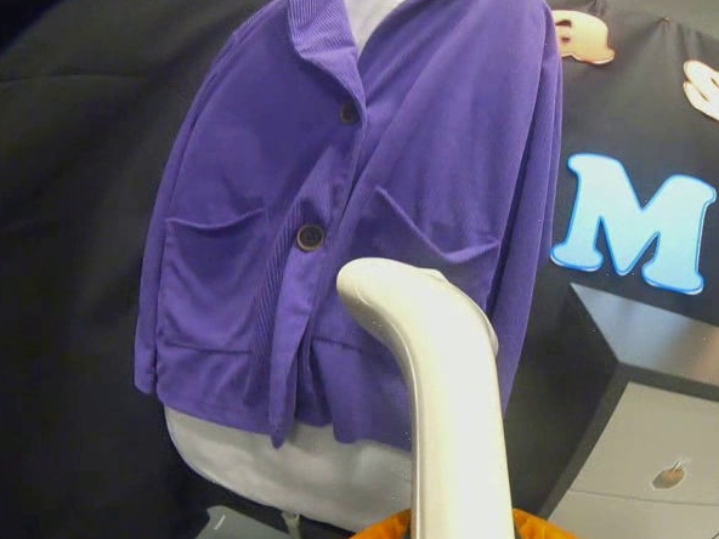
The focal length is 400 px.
grey drawer cabinet pixel:
column 706, row 458
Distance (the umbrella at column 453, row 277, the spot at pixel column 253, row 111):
no umbrella visible
the spot at pixel column 213, row 109 distance from lens:
37 centimetres
the spot at pixel column 250, row 327 depth (from camera):
35 centimetres
